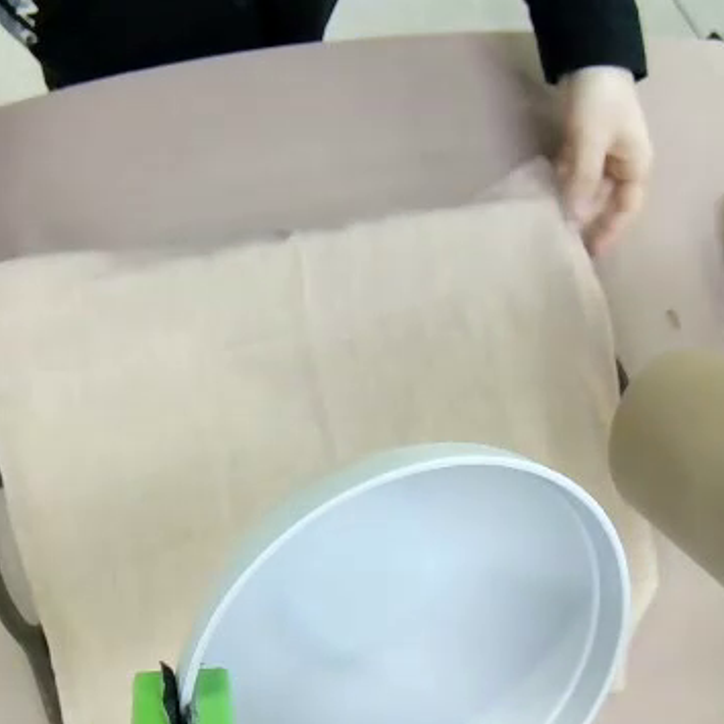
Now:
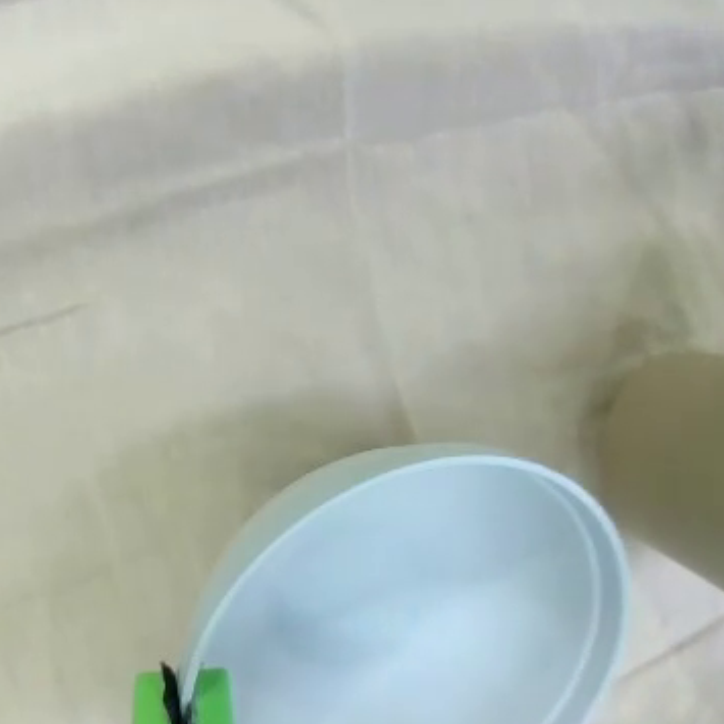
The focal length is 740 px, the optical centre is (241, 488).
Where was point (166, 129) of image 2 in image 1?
[201, 283]
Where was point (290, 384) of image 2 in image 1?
[255, 402]
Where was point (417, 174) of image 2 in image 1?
[320, 304]
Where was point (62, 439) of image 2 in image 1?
[146, 421]
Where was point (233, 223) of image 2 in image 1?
[231, 327]
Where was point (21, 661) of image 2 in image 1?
[113, 534]
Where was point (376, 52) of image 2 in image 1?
[300, 246]
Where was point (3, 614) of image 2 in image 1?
[107, 507]
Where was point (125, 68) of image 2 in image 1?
[185, 254]
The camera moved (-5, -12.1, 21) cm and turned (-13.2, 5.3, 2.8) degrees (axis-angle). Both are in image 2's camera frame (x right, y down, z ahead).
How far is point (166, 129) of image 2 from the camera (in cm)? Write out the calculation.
Match in image 1: (201, 283)
Lens distortion: too large to triangulate
Depth by eye ≈ 18.2 cm
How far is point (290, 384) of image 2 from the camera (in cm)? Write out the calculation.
Match in image 1: (255, 402)
Lens distortion: small
Without the rotation = (255, 402) rotated by (13.2, -5.3, -2.8) degrees = (176, 222)
Disparity in y = 222 - 384 = -162 px
Pixels from centre = 222 - 488 = -266 px
Depth = (focal length · move down - pixels from centre · move ahead) / disparity = (740 · (-12.1) - (-266) · 21) / (-162) = (-8954 - (-5586)) / (-162) = -3368 / (-162) = 20.8 cm
